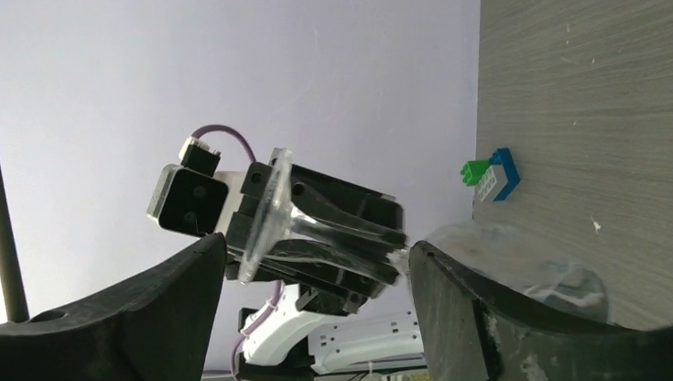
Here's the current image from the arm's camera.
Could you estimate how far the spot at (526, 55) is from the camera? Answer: 591 millimetres.
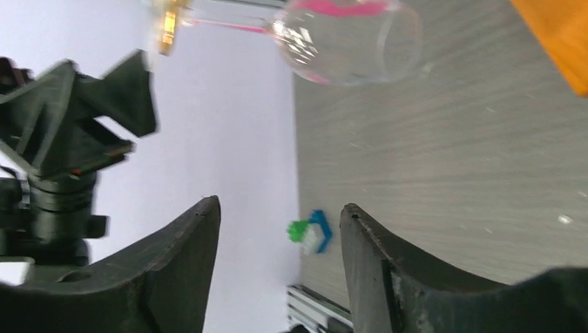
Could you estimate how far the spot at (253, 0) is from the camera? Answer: 941 millimetres.
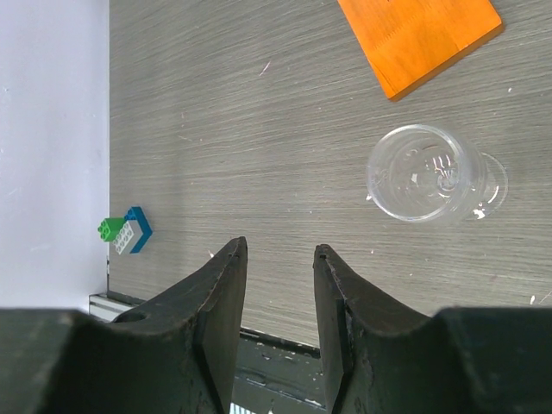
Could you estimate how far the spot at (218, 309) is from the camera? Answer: 87 millimetres.
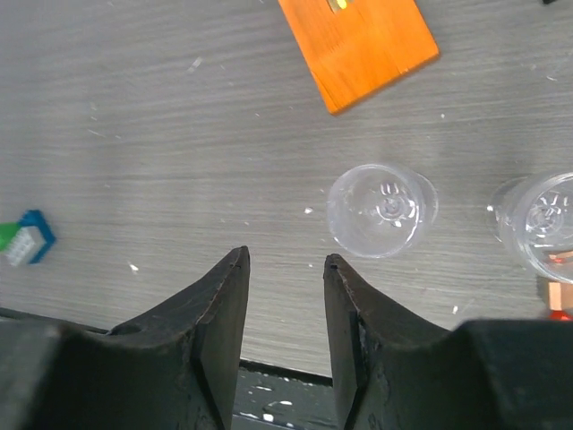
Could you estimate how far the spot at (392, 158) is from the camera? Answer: 404 millimetres.
